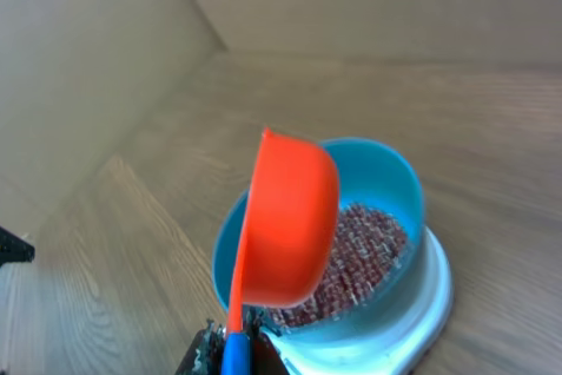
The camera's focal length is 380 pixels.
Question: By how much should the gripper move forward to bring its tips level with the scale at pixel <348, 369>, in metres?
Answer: 0.136 m

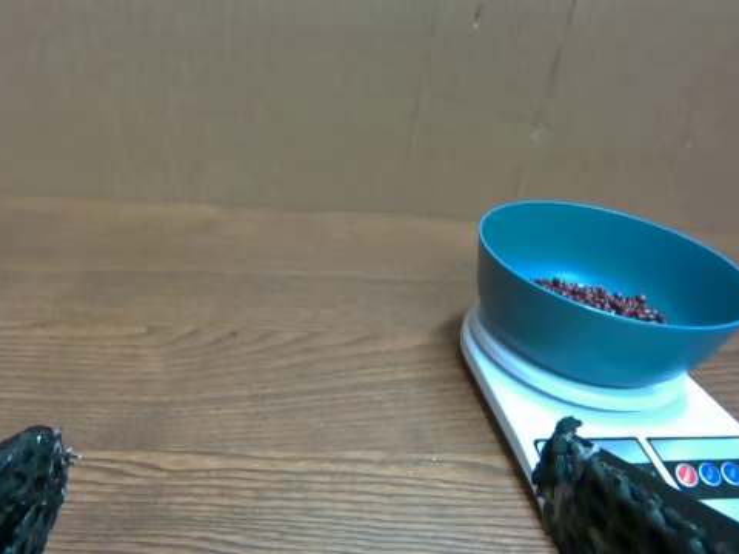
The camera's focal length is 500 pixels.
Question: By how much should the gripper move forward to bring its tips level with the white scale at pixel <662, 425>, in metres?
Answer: 0.166 m

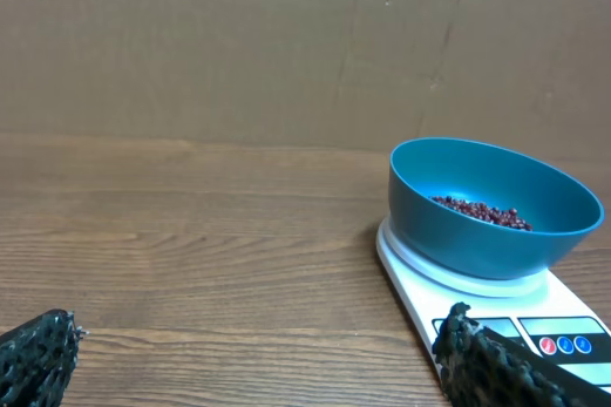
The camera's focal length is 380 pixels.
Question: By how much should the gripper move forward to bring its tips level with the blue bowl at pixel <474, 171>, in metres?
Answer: 0.306 m

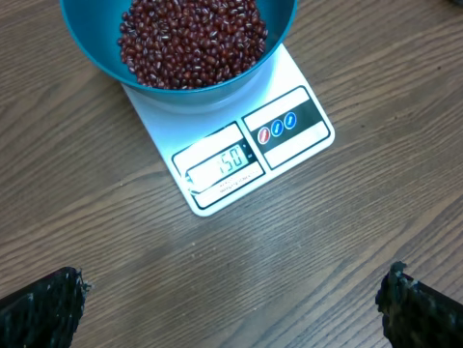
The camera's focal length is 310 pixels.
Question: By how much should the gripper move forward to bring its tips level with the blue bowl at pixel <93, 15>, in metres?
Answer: 0.205 m

